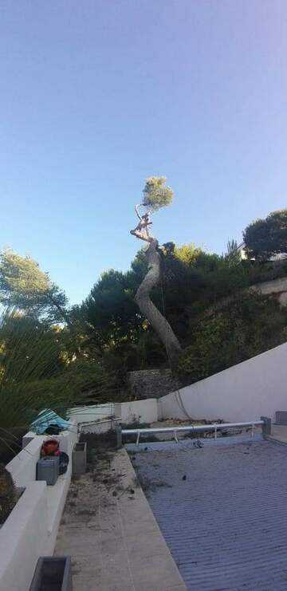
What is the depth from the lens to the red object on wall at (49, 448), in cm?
329.3
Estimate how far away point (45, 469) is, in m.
3.006
